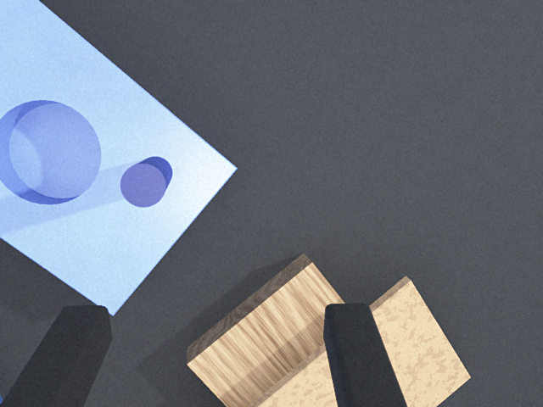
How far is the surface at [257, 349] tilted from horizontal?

about 0 degrees

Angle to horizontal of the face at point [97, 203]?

about 0 degrees

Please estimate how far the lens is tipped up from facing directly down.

about 13 degrees

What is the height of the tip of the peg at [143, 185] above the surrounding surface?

about 4.3 centimeters

